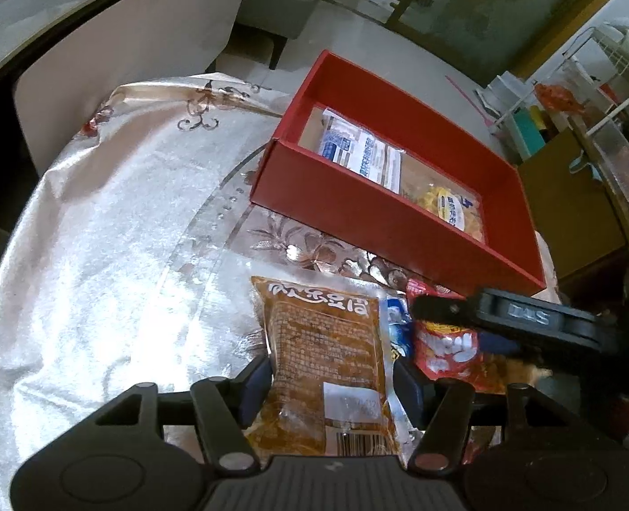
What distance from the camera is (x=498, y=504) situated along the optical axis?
37mm

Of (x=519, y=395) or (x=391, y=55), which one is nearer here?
(x=519, y=395)

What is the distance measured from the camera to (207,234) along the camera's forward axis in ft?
0.770

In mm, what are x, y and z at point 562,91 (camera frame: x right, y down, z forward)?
(884, -631, 848)

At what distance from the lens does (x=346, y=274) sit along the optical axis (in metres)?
0.267

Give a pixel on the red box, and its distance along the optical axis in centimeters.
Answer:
(375, 217), 24.8 centimeters

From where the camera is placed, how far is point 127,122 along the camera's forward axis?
0.739 feet

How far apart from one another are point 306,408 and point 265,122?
0.277 m

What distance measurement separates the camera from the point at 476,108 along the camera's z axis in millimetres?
1335

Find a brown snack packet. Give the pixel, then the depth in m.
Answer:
[326, 360], 0.147 m

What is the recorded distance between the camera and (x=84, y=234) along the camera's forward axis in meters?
0.194

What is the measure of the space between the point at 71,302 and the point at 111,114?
0.155 meters

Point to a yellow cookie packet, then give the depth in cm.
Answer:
(455, 204), 32.5 cm

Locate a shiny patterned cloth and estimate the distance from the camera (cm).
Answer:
(108, 244), 20.0 cm

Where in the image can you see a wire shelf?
(606, 88)

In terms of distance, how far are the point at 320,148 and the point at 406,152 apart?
0.471 ft

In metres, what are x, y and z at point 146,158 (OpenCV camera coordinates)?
(-0.139, -0.083, 0.242)

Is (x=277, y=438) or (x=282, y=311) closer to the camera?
(x=277, y=438)

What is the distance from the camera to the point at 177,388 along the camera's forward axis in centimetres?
18.0

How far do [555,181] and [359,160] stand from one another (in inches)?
29.38

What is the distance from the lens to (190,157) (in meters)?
0.261

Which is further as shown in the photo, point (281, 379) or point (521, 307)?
point (521, 307)

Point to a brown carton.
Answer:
[566, 208]
